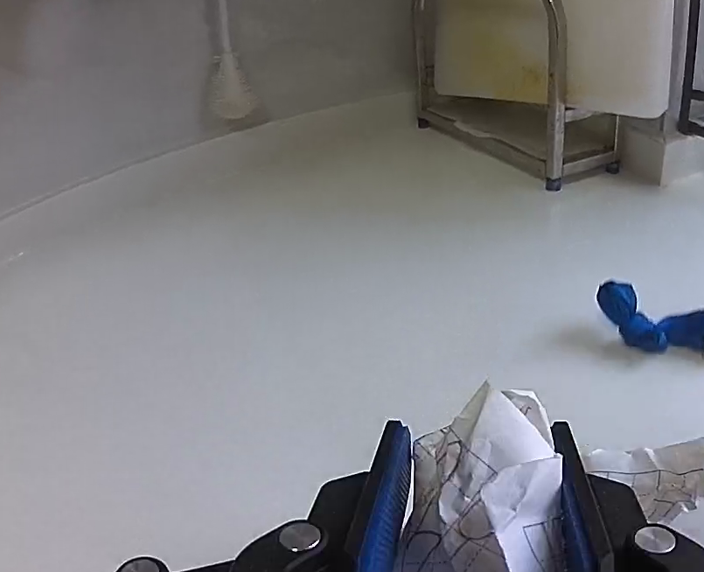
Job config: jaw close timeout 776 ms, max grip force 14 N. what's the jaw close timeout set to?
776 ms

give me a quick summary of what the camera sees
A gripper with blue-lined jaws is around crumpled printed paper over a white surface, with a knotted blue cloth to the right and a metal rack holding a pale board at the back.

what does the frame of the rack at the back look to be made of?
Shiny metal, maybe steel

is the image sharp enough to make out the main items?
Yes, it's a bit soft and muted, but the main items are easy to make out.

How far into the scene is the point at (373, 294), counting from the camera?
Approximately 313mm.

